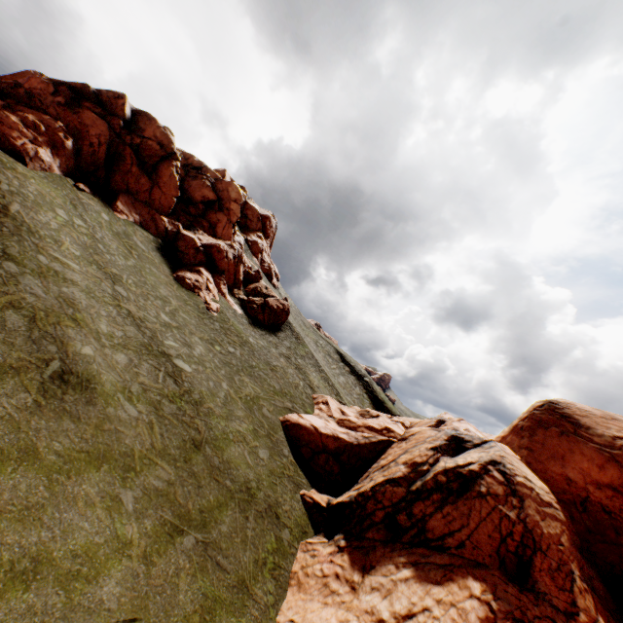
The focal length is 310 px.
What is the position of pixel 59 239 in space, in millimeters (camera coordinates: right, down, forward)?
(-16257, -4622, 20125)

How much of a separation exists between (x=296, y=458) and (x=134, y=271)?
20.5m

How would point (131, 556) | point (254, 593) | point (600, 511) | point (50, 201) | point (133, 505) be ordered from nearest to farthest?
1. point (131, 556)
2. point (133, 505)
3. point (254, 593)
4. point (600, 511)
5. point (50, 201)

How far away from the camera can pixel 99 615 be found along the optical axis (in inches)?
379

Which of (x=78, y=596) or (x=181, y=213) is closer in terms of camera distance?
(x=78, y=596)

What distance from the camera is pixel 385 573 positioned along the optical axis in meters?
15.3

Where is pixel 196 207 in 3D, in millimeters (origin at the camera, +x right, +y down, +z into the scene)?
(-17463, -15694, 47156)

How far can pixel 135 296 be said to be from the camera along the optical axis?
2364 centimetres

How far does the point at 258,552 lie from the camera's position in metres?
16.1

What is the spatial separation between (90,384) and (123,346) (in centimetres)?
445

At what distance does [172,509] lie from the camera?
14422 millimetres

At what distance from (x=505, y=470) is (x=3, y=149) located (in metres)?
40.0

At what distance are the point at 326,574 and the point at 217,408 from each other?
38.3 ft

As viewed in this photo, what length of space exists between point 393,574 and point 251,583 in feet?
22.4

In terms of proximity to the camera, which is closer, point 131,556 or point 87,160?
point 131,556

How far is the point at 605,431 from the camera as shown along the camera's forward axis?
58.6 ft

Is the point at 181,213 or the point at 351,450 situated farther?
the point at 181,213

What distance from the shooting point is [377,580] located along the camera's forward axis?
49.9 feet

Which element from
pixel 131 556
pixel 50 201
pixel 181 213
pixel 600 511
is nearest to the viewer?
pixel 131 556

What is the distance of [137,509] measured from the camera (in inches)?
519

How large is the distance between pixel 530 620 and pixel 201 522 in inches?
565

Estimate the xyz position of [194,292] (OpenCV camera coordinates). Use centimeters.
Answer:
(-1277, -207, 3391)

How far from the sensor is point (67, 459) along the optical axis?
12.0 metres
